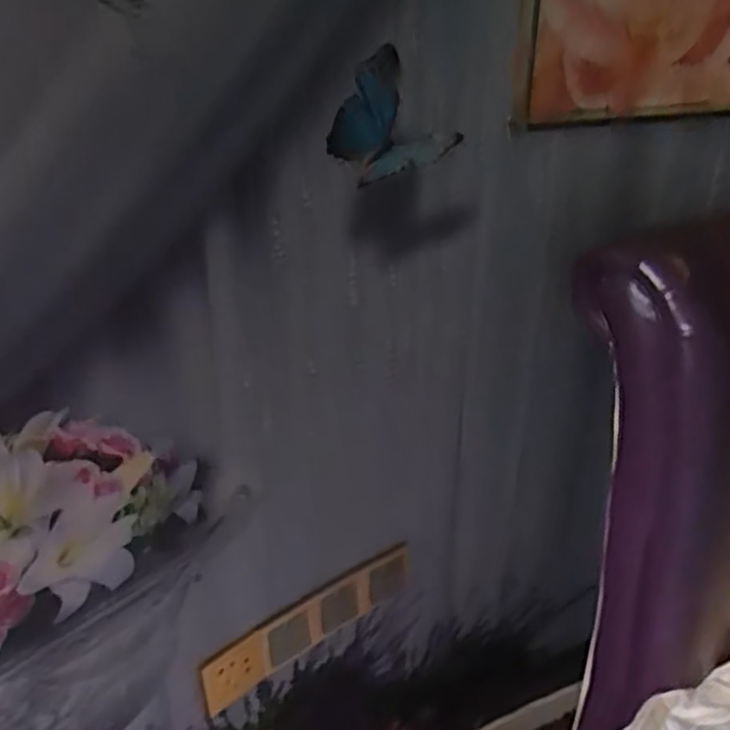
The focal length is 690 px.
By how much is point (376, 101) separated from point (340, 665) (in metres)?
0.81

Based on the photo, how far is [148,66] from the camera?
2.174 ft

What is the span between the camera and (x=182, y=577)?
29.78 inches

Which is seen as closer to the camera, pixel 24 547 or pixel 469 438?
pixel 24 547

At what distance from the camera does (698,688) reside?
0.99 metres

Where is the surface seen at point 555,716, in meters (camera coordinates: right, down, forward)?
(0.399, 0.735, 1.437)

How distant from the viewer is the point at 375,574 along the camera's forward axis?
1.00 metres

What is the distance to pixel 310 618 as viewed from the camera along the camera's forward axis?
93.1 cm

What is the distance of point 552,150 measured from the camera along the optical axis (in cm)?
86.9

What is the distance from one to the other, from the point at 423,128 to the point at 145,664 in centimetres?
67.8

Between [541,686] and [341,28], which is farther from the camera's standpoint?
[541,686]

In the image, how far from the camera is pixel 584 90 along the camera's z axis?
2.850 feet

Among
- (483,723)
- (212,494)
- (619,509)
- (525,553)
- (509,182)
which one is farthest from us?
(483,723)

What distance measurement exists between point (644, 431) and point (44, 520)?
71.6 centimetres

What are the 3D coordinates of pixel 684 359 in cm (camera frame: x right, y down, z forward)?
(37.4, -0.7, 80.5)

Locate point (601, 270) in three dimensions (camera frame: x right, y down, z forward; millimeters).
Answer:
(295, -118, 857)

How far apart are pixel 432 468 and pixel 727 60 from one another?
0.70m

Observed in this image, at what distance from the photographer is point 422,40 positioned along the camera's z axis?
0.72 m

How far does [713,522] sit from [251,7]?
89.4 cm

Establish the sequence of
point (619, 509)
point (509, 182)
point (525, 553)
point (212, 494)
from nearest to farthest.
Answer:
point (212, 494), point (509, 182), point (619, 509), point (525, 553)

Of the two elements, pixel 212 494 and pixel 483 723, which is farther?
pixel 483 723

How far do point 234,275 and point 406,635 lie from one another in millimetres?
740

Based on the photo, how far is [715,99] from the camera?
37.90 inches
